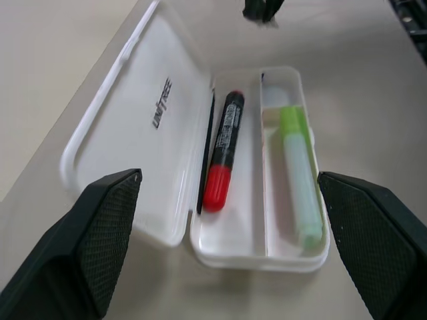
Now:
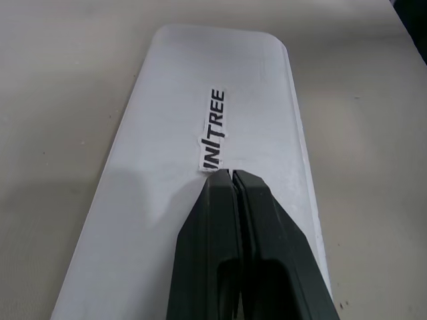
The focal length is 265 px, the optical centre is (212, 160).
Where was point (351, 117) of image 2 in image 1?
[349, 112]
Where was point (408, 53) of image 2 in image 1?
[396, 62]
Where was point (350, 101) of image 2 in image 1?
[348, 102]
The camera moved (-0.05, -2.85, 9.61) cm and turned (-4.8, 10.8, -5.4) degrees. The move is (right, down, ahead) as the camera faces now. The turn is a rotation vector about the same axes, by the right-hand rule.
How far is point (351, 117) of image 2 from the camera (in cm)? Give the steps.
Same point in image 1: (349, 112)
Lens distortion: small
Corrected for the turn = (349, 112) rotated by (4.8, -10.8, 5.4) degrees = (297, 103)
Shift in x = 297 − 351 = -54 px
Pixels from centre = 297 − 212 = 85 px
Depth = (focal length × move right − pixels from centre × move ahead) / shift = (265 × (-0.05) − 85 × 9.61) / (-54) = (-13.25 − 816.85) / (-54) = -830.1 / (-54) = 15.4 cm
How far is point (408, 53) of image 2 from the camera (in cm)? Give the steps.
Same point in image 1: (396, 62)
Lens distortion: small
Corrected for the turn = (396, 62) rotated by (4.8, -10.8, 5.4) degrees = (342, 62)
Shift in x = 342 − 408 = -66 px
Pixels from centre = 342 − 212 = 130 px
Depth = (focal length × move right − pixels from centre × move ahead) / shift = (265 × (-0.05) − 130 × 9.61) / (-66) = (-13.25 − 1249.3) / (-66) = -1262.55 / (-66) = 19.1 cm
